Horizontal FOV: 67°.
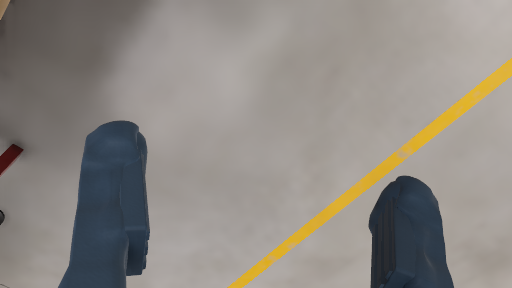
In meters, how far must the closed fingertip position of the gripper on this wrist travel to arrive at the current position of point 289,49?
1.237

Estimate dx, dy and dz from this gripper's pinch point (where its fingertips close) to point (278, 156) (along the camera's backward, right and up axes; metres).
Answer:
(-1.417, 0.087, -0.040)

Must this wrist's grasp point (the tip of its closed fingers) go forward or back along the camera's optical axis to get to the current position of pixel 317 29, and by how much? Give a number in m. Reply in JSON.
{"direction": "forward", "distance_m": 1.151}

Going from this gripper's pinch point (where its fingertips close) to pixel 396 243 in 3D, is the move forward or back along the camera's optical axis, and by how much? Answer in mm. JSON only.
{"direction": "back", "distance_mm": 25}

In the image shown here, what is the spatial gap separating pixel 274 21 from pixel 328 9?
177mm

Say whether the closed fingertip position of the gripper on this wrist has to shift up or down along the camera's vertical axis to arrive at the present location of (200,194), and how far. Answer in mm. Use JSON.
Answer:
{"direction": "down", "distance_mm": 205}

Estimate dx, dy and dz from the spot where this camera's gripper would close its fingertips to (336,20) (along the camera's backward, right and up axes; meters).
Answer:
(-1.135, 0.260, 0.414)

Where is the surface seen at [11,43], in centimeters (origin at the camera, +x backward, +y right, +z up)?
(-129.8, -82.5, 33.9)

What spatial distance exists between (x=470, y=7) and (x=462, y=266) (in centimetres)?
126.2

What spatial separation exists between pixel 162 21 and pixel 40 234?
1.179m

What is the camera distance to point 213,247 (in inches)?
71.30

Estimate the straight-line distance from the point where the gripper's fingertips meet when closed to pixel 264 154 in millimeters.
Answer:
1413

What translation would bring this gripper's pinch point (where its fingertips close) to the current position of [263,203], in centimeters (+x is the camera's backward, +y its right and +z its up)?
(-154.6, 3.0, -24.8)

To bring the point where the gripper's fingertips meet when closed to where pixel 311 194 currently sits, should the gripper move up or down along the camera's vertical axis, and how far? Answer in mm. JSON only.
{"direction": "down", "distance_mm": 205}

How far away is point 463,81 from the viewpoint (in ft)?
4.496

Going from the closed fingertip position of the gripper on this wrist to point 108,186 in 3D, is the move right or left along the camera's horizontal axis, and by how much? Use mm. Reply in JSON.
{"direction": "left", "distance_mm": 38}

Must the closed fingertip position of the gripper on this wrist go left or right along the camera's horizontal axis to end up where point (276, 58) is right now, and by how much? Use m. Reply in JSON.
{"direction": "right", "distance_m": 0.068}

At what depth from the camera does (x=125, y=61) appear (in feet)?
4.368

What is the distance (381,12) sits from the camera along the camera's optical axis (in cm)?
124.5

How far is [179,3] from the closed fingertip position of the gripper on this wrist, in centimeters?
122.4
